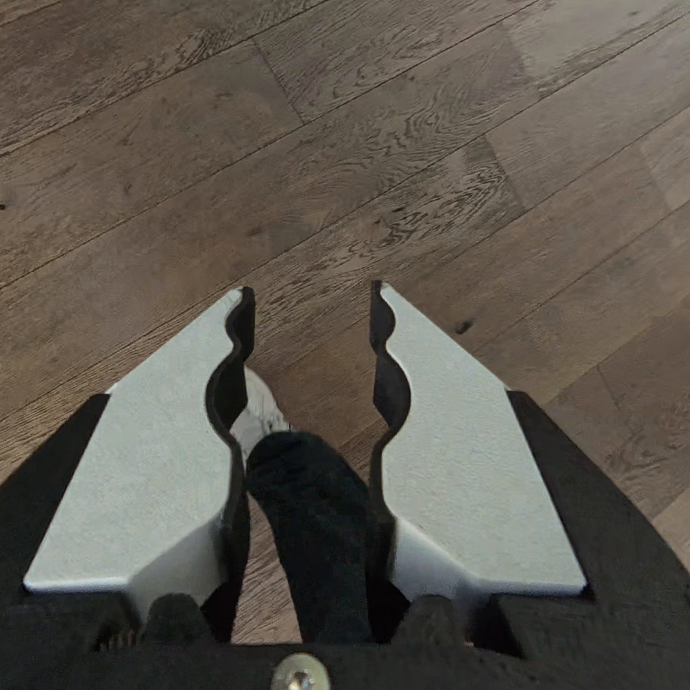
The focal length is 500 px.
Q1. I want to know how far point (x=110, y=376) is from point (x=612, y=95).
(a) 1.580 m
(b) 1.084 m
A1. (b) 1.084 m

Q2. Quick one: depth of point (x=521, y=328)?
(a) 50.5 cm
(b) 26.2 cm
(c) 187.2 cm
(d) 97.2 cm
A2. (d) 97.2 cm

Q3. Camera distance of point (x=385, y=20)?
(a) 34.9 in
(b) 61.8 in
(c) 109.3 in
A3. (a) 34.9 in

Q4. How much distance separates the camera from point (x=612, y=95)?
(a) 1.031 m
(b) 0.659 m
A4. (a) 1.031 m

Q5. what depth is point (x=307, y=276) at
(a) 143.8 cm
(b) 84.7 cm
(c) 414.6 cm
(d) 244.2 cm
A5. (b) 84.7 cm

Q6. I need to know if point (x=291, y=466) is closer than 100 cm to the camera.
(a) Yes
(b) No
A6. (a) Yes

